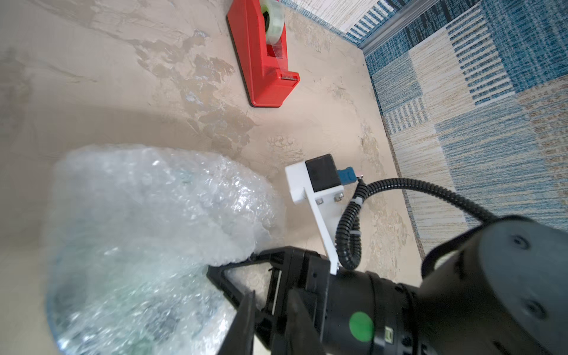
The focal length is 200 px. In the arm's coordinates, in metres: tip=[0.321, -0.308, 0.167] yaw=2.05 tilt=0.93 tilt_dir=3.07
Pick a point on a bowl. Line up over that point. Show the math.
Bowl: at (91, 310)
Spot straight below the gripper: (193, 257)
Offset right in the picture ~ -0.073 m
Offset up in the picture ~ -0.022 m
Picture right, in the arm's axes = (cos(yaw), sin(yaw)) = (cos(2.05), sin(2.05)) = (-0.461, 0.887)
Picture up, in the arm's axes = (-sin(yaw), cos(yaw)) = (-0.887, -0.461)
Move = offset right * picture right + offset up * picture up = -0.073 * (-0.461, 0.887) + (-0.022) * (-0.887, -0.461) = (0.053, -0.055) m
New position = tip + move = (0.321, -0.308) + (0.053, -0.055) = (0.374, -0.363) m
Distance to move = sqrt(0.053**2 + (-0.055)**2) = 0.076 m
Lined up already (within 0.02 m)? 0.076 >= 0.02, so no
